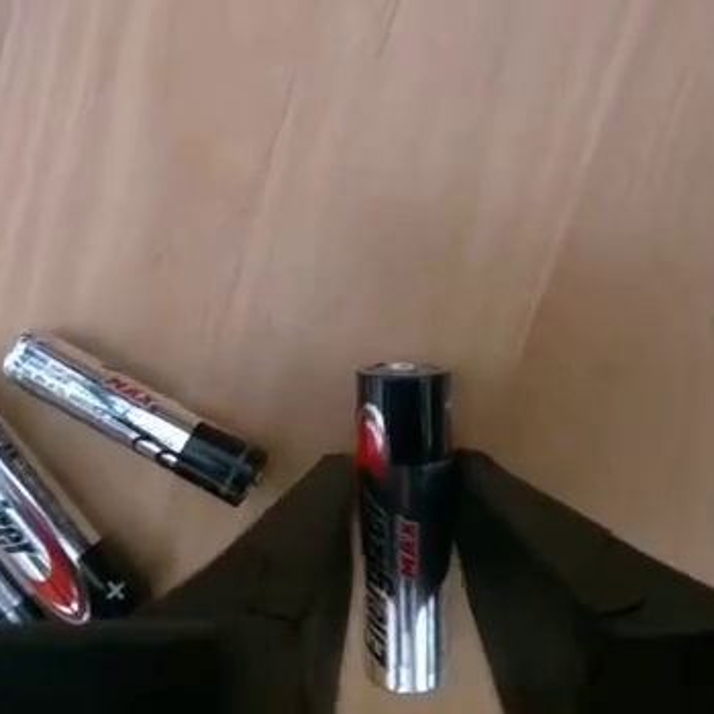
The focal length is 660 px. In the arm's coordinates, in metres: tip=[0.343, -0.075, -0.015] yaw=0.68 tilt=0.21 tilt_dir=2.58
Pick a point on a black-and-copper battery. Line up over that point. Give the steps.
Black-and-copper battery: at (402, 388)
Where the gripper would land: (413, 488)
Gap right in the picture ≈ -0.002 m
Gap up in the picture ≈ 0.020 m
Picture right, in the arm's axes = (cos(yaw), sin(yaw)) = (cos(0.68), sin(0.68)) = (0.778, 0.629)
Picture up, in the arm's axes = (-sin(yaw), cos(yaw)) = (-0.629, 0.778)
Move = gap right * picture right + gap up * picture up = -0.002 * (0.778, 0.629) + 0.020 * (-0.629, 0.778) = (-0.014, 0.014) m
Goal = tip + move = (0.343, -0.075) + (-0.014, 0.014) = (0.329, -0.061) m
Length of the move = sqrt((-0.014)^2 + 0.014^2) = 0.01980 m
Lined up already (within 0.02 m)? 0.01980 < 0.02, so yes
